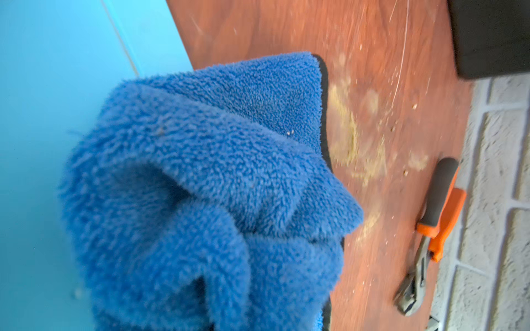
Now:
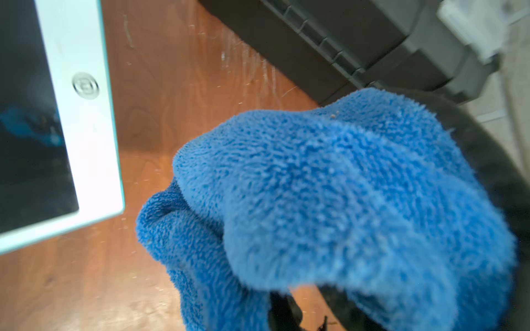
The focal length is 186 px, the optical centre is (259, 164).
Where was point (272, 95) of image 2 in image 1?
out of view
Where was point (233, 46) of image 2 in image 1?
out of view
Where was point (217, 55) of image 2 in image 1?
out of view
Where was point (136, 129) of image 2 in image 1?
out of view
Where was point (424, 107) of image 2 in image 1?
moved
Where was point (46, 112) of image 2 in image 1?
out of view
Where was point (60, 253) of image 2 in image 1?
out of view
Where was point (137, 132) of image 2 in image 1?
out of view
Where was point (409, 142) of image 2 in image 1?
moved
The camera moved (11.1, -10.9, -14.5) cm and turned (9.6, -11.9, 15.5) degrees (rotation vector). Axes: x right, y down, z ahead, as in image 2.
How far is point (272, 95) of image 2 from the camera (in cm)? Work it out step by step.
Same point in image 1: out of view, so can't triangulate
Depth ≈ 33.9 cm
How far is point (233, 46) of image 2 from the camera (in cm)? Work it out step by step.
Same point in image 1: out of view, so can't triangulate
Depth ≈ 33.0 cm
